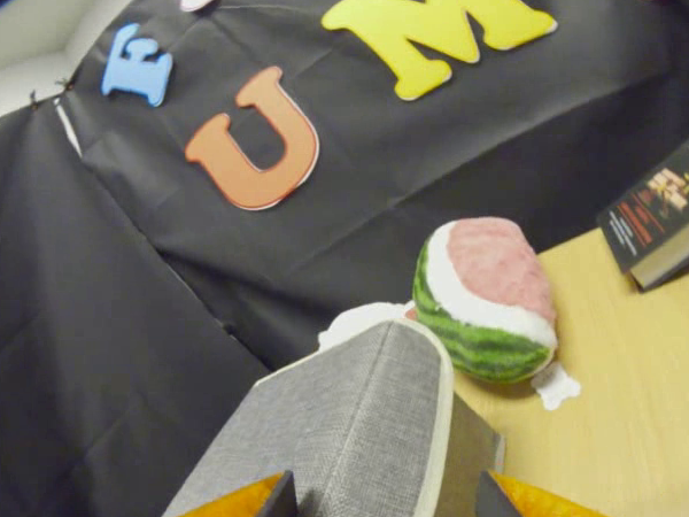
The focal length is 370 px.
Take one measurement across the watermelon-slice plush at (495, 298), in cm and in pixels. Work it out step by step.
Actual size ≈ 13.8 cm
Opposite edges: (417, 314), (549, 288)
Apparent size = √((549 - 417)² + (314 - 288)²) = 135 px
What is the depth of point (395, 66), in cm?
53.4
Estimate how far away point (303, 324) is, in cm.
92.3
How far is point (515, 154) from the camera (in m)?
0.577
